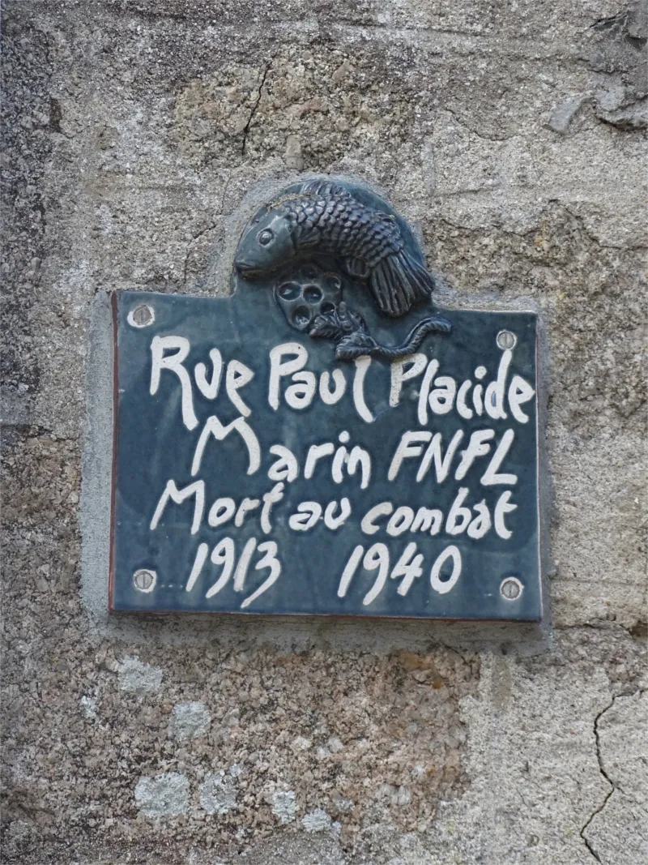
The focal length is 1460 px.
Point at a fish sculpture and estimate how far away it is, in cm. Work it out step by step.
Position in the image: (338, 239)
Opposite edges: (258, 218), (432, 280)
Apparent span = sqrt((432 - 258)**2 + (280 - 218)**2) = 185 px
True span ~ 11.3 cm
Depth = focal length * true span / apparent span = 1460 * 11.3 / 185 = 89.2 cm
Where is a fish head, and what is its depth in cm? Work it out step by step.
Position in the image: (266, 245)
Opposite edges: (242, 273), (287, 216)
Apparent span = sqrt((287 - 242)**2 + (273 - 216)**2) = 73 px
True span ~ 4.4 cm
Depth = focal length * true span / apparent span = 1460 * 4.4 / 73 = 88.0 cm
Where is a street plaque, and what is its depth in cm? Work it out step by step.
Position in the image: (324, 434)
Opposite edges: (117, 382), (535, 486)
Apparent span = sqrt((535 - 117)**2 + (486 - 382)**2) = 431 px
True span ~ 26.0 cm
Depth = focal length * true span / apparent span = 1460 * 26.0 / 431 = 88.1 cm
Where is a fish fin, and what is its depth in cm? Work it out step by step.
Position in the image: (400, 284)
Opposite edges: (378, 306), (419, 263)
Apparent span = sqrt((419 - 378)**2 + (306 - 263)**2) = 59 px
True span ~ 3.6 cm
Depth = focal length * true span / apparent span = 1460 * 3.6 / 59 = 89.1 cm
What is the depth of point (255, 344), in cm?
88.0
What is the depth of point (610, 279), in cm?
92.5
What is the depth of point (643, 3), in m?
0.94
